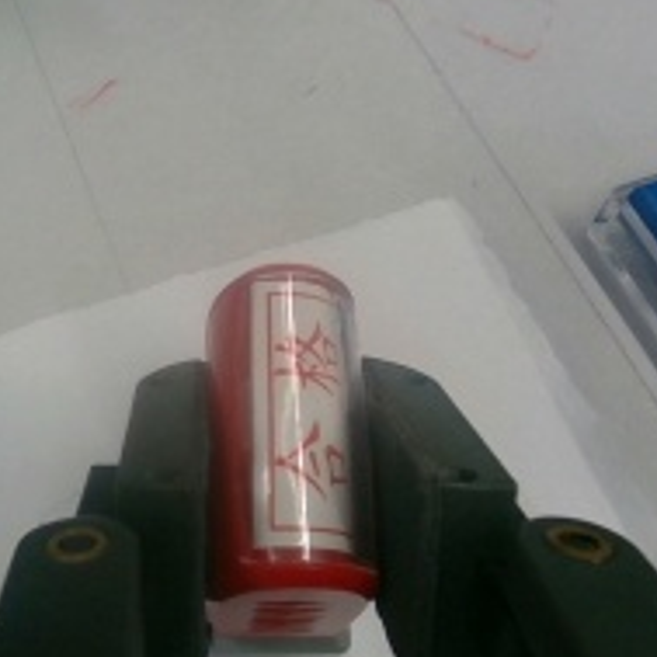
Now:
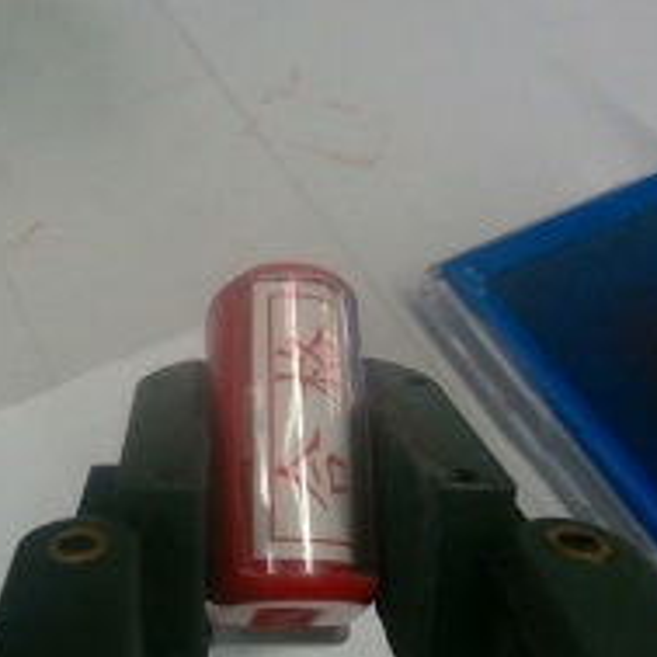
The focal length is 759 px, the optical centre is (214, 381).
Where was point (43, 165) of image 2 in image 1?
[120, 9]
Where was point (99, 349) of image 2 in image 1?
[183, 248]
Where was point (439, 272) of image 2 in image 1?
[627, 196]
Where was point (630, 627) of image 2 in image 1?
on the gripper
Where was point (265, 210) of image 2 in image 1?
[397, 97]
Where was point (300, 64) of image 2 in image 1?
out of view
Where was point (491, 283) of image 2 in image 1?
out of view
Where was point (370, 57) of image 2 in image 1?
out of view
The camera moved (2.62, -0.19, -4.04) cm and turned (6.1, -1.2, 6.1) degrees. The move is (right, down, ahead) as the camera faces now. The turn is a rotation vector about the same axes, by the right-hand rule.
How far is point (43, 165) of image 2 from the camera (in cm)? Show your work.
In image 1: (120, 9)
Lens distortion: small
With the camera's turn undone = (120, 9) rotated by (-6.1, 1.2, -6.1) degrees = (107, 116)
Parallax in x = 107 - 43 = 64 px
Pixels from centre = 107 - 214 = -107 px
Depth = (focal length · move right - pixels from centre · move ahead) / parallax = (759 · 2.62 - (-107) · (-4.04)) / 64 = (1988.58 - 432.28) / 64 = 1556.3 / 64 = 24.3 cm
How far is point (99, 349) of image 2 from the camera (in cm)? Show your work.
In image 1: (183, 248)
Lens distortion: small
With the camera's turn undone = (183, 248) rotated by (-6.1, 1.2, -6.1) degrees = (190, 333)
Parallax in x = 190 - 99 = 91 px
Pixels from centre = 190 - 214 = -24 px
Depth = (focal length · move right - pixels from centre · move ahead) / parallax = (759 · 2.62 - (-24) · (-4.04)) / 91 = (1988.58 - 96.96) / 91 = 1891.62 / 91 = 20.8 cm
